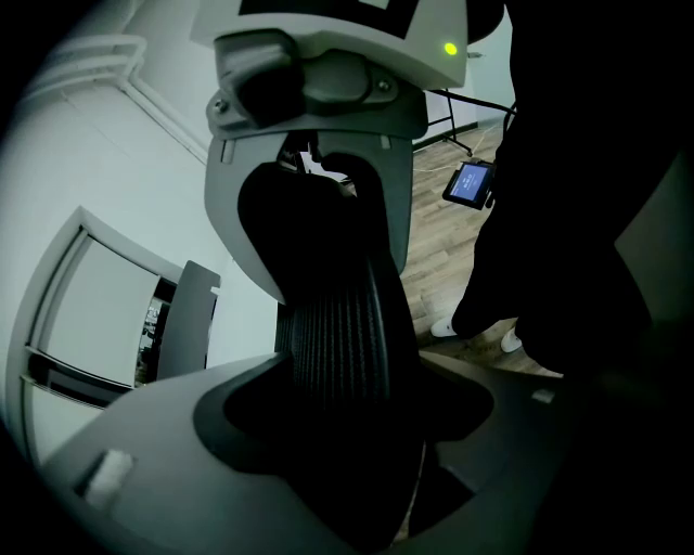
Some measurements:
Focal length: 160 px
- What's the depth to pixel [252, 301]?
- 68.0cm.
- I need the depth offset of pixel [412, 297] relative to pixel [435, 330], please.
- It's 20.7cm farther away.
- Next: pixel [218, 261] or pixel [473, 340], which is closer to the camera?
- Pixel [473, 340], I think.
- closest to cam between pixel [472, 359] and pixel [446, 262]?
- Pixel [472, 359] is closer.
